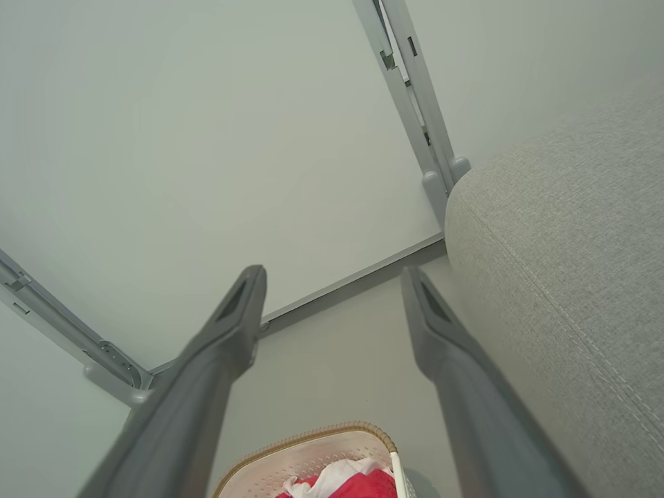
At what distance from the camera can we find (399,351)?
27.89 inches

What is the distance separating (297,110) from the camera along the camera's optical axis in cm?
67.1

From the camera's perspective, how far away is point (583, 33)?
0.64m

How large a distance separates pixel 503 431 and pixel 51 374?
952 millimetres

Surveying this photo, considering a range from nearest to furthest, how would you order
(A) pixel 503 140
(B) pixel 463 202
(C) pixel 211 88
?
1. (B) pixel 463 202
2. (C) pixel 211 88
3. (A) pixel 503 140

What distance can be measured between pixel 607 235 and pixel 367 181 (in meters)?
0.53

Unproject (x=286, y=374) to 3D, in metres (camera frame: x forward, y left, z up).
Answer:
(0.815, 0.108, -0.305)

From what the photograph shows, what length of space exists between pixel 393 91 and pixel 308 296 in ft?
1.72

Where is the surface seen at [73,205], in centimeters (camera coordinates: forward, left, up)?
(72.1, 57.1, 9.7)

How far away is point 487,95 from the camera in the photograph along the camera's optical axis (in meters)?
0.69

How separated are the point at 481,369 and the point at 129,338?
105.2cm

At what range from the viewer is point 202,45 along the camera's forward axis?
0.60 meters

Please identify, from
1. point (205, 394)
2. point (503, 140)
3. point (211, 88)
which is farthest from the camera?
point (503, 140)

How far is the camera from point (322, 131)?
69.5 centimetres

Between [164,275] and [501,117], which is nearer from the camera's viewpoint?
[501,117]

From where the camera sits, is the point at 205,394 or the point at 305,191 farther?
the point at 305,191

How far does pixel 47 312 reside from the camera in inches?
31.14

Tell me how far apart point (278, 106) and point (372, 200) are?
286 millimetres

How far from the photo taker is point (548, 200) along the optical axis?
329mm

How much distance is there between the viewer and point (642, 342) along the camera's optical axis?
20.6cm

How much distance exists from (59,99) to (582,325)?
0.87 meters

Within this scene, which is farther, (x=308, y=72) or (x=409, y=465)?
(x=308, y=72)

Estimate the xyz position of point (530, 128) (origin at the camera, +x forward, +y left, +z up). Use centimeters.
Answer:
(72.5, -42.5, 25.6)
